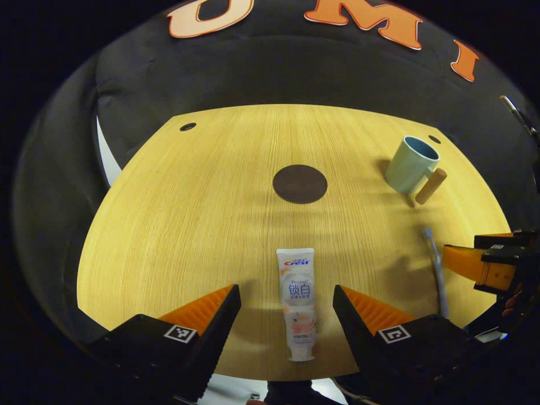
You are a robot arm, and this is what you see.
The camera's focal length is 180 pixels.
From this vantage point, how far off is the wooden desktop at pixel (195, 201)?
[A] 30 cm
[B] 17 cm
[C] 54 cm
Answer:
A
Next, the distance between the cup at pixel (411, 164) and the dark round coaster at pixel (300, 184).
[A] 41 cm
[B] 21 cm
Answer:
B
Looking at the dark round coaster, how wide is it?
[A] 21 cm
[B] 5 cm
[C] 10 cm
[D] 44 cm
Answer:
C
Range to the cup?
[A] 26 cm
[B] 17 cm
Answer:
A
What is the Euclidean distance between the toothbrush at pixel (436, 270) and the wooden desktop?
[A] 77 cm
[B] 44 cm
Answer:
B
